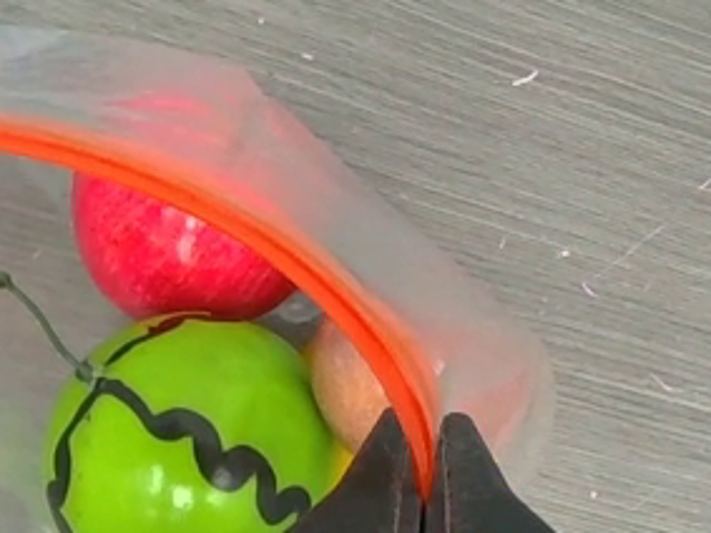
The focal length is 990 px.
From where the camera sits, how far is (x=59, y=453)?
26.3 centimetres

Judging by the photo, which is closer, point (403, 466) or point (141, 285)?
point (403, 466)

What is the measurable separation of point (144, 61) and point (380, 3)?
93mm

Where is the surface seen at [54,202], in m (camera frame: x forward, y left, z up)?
(0.360, 0.106, 0.022)

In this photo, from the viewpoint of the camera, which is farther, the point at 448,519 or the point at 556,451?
the point at 556,451

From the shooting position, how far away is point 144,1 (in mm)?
375

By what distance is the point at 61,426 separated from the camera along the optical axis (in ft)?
0.870

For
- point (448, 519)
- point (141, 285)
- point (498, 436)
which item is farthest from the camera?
point (498, 436)

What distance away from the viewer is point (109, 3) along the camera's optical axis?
373mm

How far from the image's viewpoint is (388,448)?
0.410ft

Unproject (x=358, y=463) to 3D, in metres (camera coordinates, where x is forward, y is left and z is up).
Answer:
(0.120, 0.000, -0.024)

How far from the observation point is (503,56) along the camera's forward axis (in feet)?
1.303

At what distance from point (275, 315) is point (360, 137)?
0.104m

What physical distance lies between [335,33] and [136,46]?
0.074 metres

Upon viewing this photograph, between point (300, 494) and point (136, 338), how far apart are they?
61mm

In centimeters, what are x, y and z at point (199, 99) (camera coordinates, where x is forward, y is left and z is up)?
(37.1, 5.6, 6.1)

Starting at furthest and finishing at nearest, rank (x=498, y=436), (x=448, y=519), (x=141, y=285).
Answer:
(x=498, y=436) > (x=141, y=285) > (x=448, y=519)

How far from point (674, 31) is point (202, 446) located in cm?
27.8

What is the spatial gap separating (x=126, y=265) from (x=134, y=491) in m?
0.070

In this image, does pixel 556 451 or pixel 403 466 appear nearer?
pixel 403 466

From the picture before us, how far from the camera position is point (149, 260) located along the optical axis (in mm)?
287

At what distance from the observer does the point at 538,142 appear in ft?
1.296

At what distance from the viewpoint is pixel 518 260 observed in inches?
15.24
